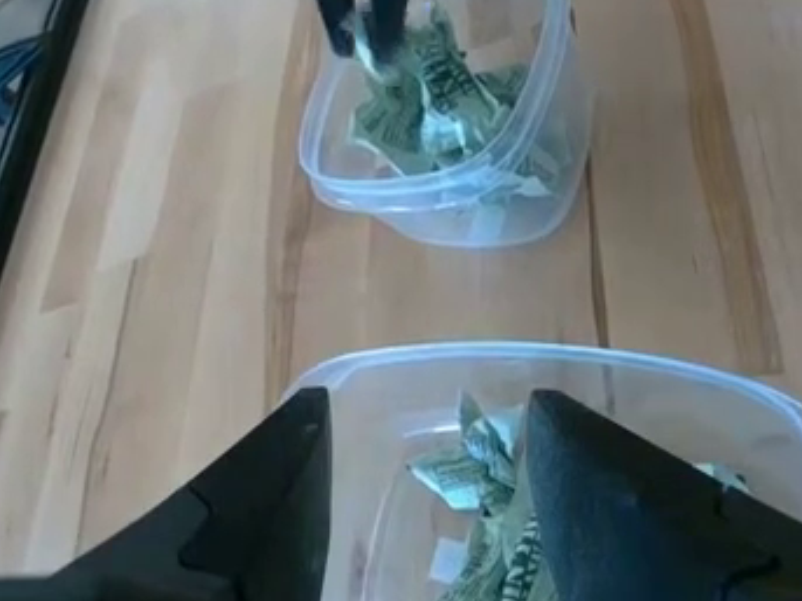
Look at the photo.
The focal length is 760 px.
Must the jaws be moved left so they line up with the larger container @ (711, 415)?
No
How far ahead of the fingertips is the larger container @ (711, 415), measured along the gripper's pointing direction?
7.6 centimetres
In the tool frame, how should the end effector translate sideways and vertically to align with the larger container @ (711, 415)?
8.0 centimetres to the right, 4.2 centimetres down
